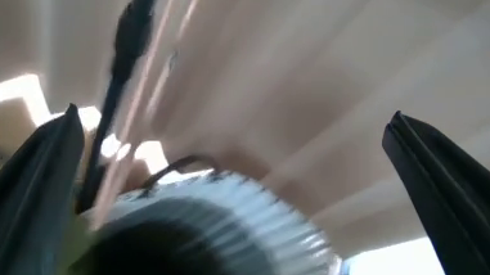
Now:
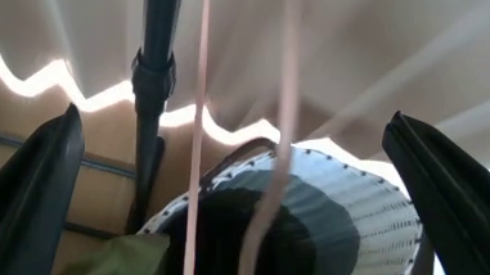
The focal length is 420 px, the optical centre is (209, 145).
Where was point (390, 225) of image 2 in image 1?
[309, 268]
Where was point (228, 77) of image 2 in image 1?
[184, 117]
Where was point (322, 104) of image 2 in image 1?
[261, 158]
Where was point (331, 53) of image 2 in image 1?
[277, 109]
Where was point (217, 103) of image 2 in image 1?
[171, 143]
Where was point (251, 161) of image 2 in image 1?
[193, 179]
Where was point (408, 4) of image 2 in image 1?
[342, 73]
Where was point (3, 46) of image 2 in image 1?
out of view
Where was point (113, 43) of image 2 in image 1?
[88, 62]
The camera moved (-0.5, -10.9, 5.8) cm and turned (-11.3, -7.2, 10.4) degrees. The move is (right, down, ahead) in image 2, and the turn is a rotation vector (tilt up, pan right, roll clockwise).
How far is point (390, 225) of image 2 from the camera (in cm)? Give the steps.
In image 1: (309, 268)
Lens distortion: small
Without the rotation = (309, 268) rotated by (11.3, 7.2, -10.4) degrees = (376, 161)
Disparity in y = 161 - 225 = -64 px
Pixels from centre = 161 - 145 = 16 px
Depth = (focal length · move down - pixels from centre · move ahead) / disparity = (420 · (-10.9) - 16 · 5.8) / (-64) = (-4578 - 92.8) / (-64) = -4670.8 / (-64) = 73.0 cm
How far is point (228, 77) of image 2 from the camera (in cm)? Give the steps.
In image 1: (184, 117)
Lens distortion: small
Without the rotation = (184, 117) rotated by (11.3, 7.2, -10.4) degrees = (224, 32)
Disparity in y = 32 - 77 = -45 px
Pixels from centre = 32 - 145 = -113 px
Depth = (focal length · move down - pixels from centre · move ahead) / disparity = (420 · (-10.9) - (-113) · 5.8) / (-45) = (-4578 - (-655.4)) / (-45) = -3922.6 / (-45) = 87.2 cm
